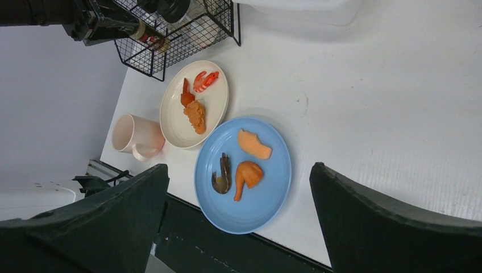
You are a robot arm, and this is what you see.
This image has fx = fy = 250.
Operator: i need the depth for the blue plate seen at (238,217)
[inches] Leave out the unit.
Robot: 16.7
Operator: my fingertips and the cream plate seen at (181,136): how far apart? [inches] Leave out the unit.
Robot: 16.6
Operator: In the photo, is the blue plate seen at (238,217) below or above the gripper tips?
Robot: below
